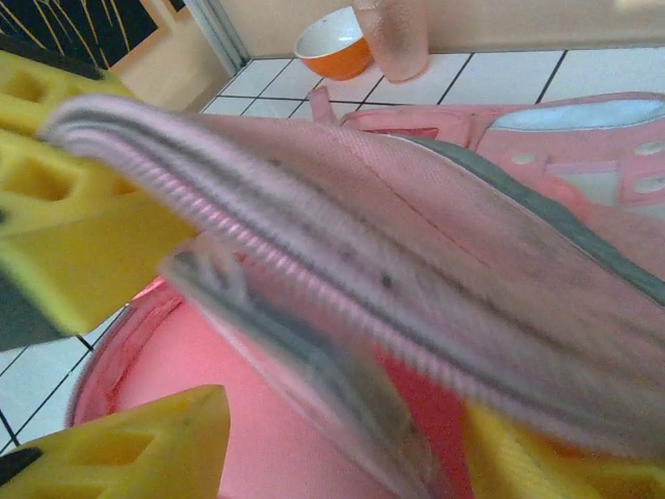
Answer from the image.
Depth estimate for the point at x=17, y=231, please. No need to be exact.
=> About 7 centimetres.
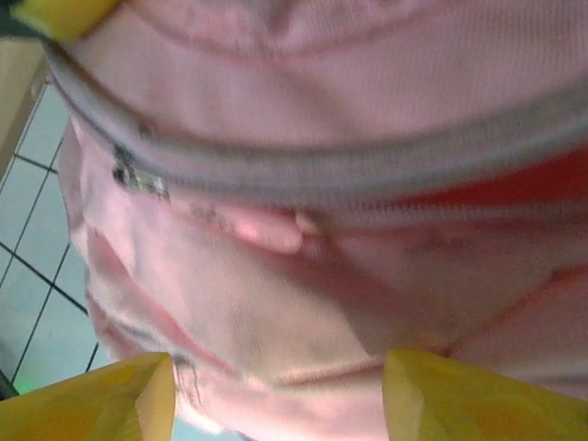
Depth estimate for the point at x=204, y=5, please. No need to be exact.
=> About 10 centimetres.
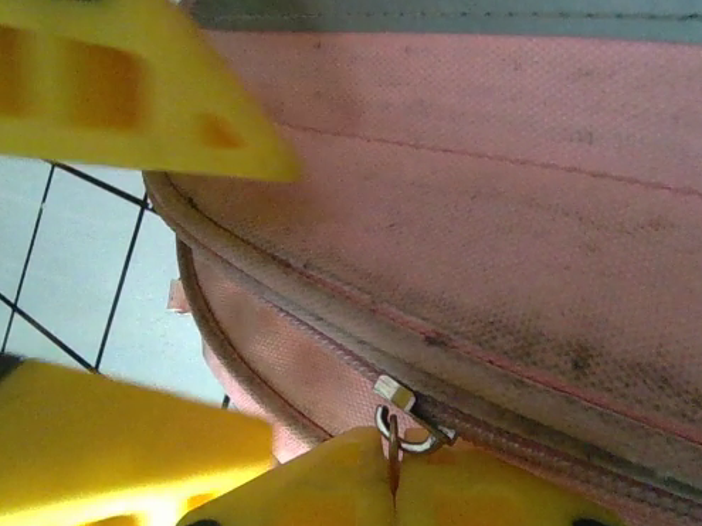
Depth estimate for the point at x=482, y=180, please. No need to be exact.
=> About 9 centimetres.
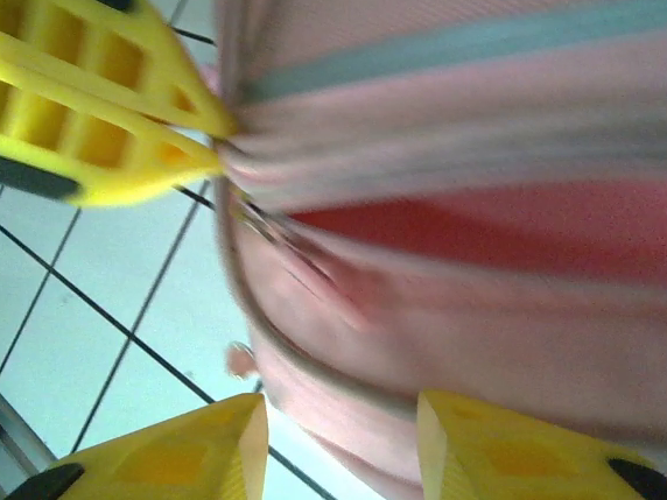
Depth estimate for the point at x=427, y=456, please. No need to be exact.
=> About 8 centimetres.
